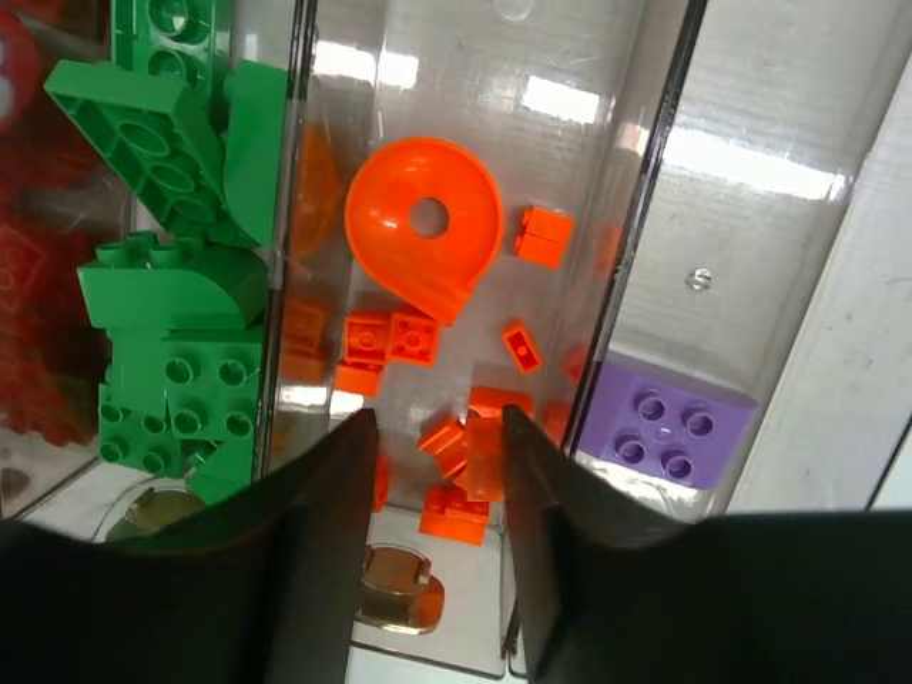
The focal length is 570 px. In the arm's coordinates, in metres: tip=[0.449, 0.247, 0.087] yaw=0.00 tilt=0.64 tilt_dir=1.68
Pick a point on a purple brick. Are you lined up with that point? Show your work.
Purple brick: pixel (673, 426)
Going straight down, the gripper lands at: (457, 365)
Gap right in the picture ≈ 0.071 m
Gap up in the picture ≈ -0.014 m
Picture right, in the arm's axes = (cos(yaw), sin(yaw)) = (cos(0.00), sin(0.00)) = (1.000, 0.000)
Picture up, in the arm's axes = (-sin(yaw), cos(yaw)) = (0.000, 1.000)
Move = gap right * picture right + gap up * picture up = 0.071 * (1.000, 0.000) + (-0.014) * (0.000, 1.000) = (0.071, -0.014) m
Target = tip + move = (0.449, 0.247) + (0.071, -0.014) = (0.520, 0.233) m
Distance to move = sqrt(0.071^2 + (-0.014)^2) = 0.072 m
Lined up (within 0.02 m)? 0.072 >= 0.02, so no
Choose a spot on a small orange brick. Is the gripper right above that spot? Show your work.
Small orange brick: pixel (517, 338)
Going straight down, the gripper lands at: (457, 365)
Gap right in the picture ≈ 0.022 m
Gap up in the picture ≈ 0.012 m
Picture right, in the arm's axes = (cos(yaw), sin(yaw)) = (cos(0.00), sin(0.00)) = (1.000, 0.000)
Picture up, in the arm's axes = (-sin(yaw), cos(yaw)) = (0.000, 1.000)
Move = gap right * picture right + gap up * picture up = 0.022 * (1.000, 0.000) + 0.012 * (0.000, 1.000) = (0.022, 0.012) m
Target = tip + move = (0.449, 0.247) + (0.022, 0.012) = (0.471, 0.259) m
Distance to move = sqrt(0.022^2 + 0.012^2) = 0.025 m
Lined up (within 0.02 m)? 0.025 >= 0.02, so no
